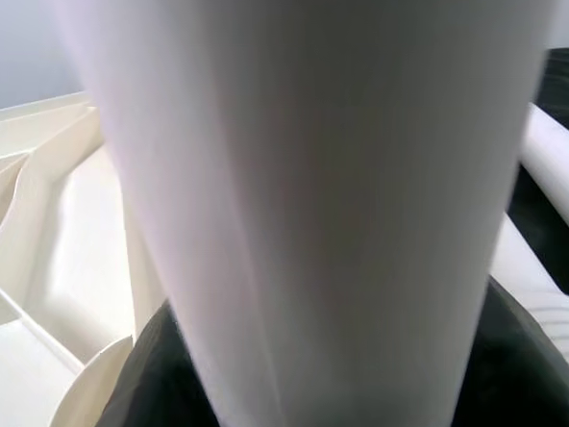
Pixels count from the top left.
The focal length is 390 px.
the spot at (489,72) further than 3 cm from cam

yes

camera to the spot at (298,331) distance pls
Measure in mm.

It's 63 mm away.

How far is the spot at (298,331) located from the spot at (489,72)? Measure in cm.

They're about 4.6 cm apart.

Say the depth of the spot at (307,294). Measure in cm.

Depth: 6.0 cm.

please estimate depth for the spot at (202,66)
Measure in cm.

Roughly 4.7 cm from the viewpoint.

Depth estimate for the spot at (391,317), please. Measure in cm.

Around 6.2 cm.

